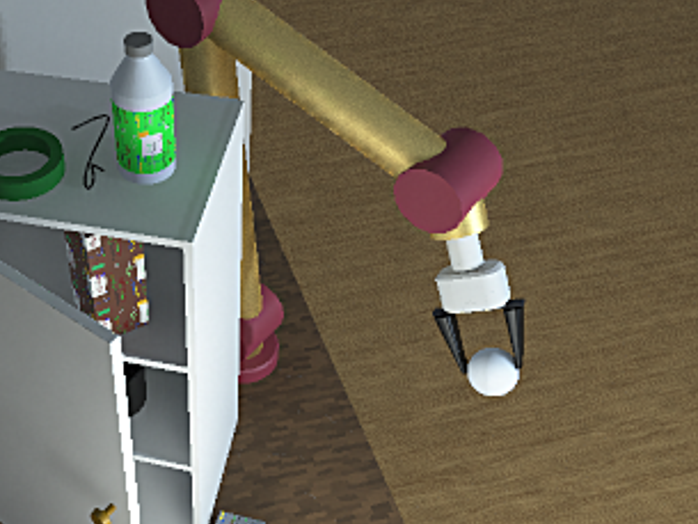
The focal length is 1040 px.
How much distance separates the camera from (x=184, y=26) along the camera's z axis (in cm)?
134.9

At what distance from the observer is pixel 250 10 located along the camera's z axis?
135.5 centimetres

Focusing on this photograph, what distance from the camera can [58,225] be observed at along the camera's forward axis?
43.61 inches

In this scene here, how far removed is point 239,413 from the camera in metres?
1.741

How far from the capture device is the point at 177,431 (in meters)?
1.434

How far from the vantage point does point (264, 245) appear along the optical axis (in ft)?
6.664

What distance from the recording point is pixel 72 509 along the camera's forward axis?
1315 millimetres

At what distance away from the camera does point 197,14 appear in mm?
1323

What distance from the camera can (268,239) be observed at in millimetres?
2046
